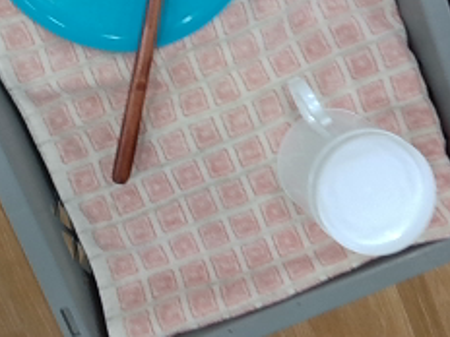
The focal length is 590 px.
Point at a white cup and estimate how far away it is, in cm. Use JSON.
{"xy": [361, 181], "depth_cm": 31.7}
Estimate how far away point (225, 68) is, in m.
0.380
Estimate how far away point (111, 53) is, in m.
0.379
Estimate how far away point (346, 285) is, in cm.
38.2
